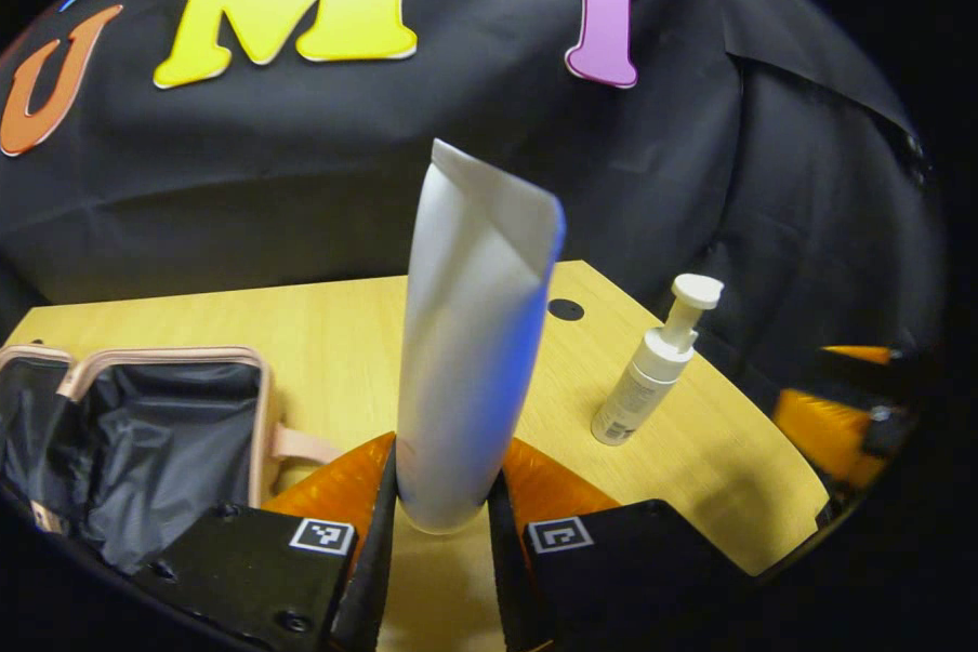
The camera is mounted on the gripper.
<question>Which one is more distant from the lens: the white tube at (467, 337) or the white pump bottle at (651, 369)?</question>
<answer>the white pump bottle</answer>
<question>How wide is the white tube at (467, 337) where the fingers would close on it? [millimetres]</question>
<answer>around 35 millimeters</answer>
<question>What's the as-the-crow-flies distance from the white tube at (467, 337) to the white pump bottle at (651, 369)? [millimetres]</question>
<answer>around 198 millimeters</answer>
